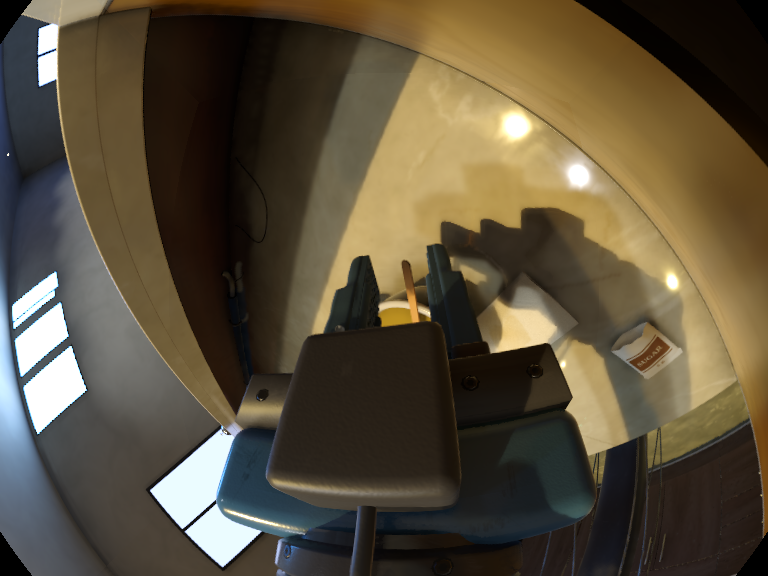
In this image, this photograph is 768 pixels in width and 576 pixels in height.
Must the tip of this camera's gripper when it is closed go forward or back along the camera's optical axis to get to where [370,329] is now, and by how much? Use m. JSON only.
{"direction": "back", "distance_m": 0.100}

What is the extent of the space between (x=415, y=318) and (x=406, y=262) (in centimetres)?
5.3

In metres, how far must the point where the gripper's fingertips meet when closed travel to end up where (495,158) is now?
0.106

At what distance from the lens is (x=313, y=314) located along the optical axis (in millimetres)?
409

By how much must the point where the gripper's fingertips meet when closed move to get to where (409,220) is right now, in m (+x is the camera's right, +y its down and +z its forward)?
(0.012, -0.049, 0.077)

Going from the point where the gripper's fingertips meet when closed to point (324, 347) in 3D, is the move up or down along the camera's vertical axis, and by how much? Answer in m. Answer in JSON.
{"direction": "down", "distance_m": 0.023}

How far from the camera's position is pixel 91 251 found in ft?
7.148

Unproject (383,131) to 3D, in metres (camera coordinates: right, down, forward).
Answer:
(0.000, -0.130, 0.203)

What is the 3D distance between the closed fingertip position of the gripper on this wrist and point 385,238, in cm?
10.9

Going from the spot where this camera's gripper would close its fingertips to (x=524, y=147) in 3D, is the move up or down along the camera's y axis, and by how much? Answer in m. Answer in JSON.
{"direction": "up", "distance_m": 0.084}

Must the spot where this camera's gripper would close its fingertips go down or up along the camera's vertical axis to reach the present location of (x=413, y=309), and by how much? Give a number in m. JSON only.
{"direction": "down", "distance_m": 0.026}

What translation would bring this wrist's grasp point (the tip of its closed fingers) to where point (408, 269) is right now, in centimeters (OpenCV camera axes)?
(0.5, -0.1, 0.9)

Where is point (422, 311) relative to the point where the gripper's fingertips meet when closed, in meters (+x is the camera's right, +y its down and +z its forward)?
(0.017, 0.027, 0.033)

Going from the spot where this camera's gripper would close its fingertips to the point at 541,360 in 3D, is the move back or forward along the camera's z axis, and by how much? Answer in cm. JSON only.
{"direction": "back", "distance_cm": 9.4}

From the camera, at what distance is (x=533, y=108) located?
0.110m

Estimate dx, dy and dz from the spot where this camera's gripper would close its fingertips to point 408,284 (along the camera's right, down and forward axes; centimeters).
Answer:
(0.6, 0.8, 1.9)

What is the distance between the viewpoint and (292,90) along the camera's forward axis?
226mm

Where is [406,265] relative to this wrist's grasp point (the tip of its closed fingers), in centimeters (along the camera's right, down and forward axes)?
(0.3, -0.3, 0.7)
